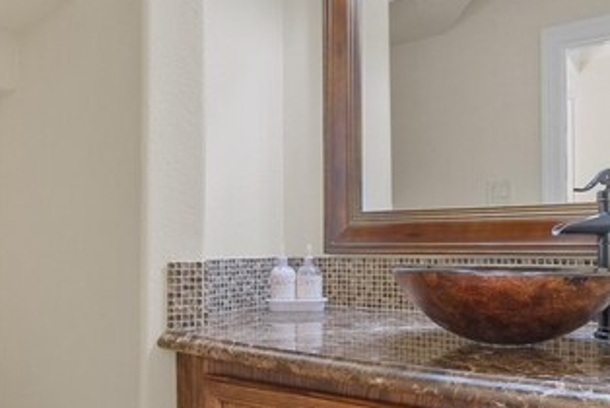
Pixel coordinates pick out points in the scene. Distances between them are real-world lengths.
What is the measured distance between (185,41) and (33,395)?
1202mm

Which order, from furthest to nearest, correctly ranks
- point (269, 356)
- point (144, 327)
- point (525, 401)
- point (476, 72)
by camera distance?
point (476, 72) > point (144, 327) > point (269, 356) > point (525, 401)

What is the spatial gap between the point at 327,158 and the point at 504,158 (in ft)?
1.62

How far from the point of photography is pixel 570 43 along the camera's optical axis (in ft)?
4.56

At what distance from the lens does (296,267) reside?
163 centimetres

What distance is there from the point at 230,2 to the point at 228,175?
0.48 m

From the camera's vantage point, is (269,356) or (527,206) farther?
(527,206)

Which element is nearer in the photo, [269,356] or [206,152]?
[269,356]

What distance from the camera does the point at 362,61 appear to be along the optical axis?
165 centimetres

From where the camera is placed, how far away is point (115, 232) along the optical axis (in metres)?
1.36

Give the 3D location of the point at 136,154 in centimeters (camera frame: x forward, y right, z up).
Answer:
(131, -40, 11)

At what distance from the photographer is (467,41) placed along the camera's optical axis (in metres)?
1.54

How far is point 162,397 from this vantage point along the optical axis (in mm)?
1236

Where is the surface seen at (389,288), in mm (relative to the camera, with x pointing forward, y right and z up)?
(1542, 237, -244)

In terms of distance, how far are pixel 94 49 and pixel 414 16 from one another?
35.3 inches

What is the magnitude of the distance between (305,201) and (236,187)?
256 mm

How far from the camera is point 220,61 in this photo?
1.49 m

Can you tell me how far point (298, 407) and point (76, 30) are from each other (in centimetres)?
125

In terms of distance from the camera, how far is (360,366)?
2.93ft

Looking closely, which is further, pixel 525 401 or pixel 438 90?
pixel 438 90

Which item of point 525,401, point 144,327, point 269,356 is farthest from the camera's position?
point 144,327

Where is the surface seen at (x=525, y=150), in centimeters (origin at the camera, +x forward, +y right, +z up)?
(141, 55, 13)

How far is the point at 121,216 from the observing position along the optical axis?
4.41 ft
